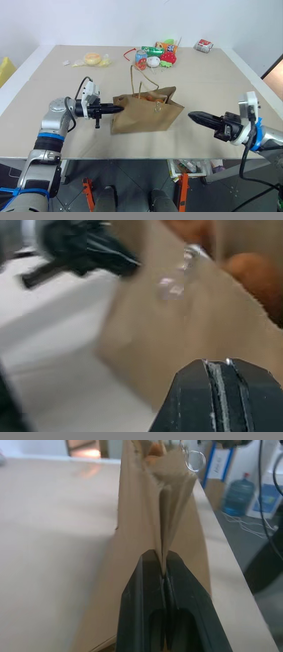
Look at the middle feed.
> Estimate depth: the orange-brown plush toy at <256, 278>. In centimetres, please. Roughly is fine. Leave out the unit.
23
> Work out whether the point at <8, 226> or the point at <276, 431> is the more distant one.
point at <8, 226>
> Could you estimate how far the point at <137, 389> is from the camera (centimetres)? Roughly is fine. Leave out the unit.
32
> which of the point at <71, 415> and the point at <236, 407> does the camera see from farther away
point at <71, 415>
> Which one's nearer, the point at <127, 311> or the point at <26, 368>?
point at <127, 311>
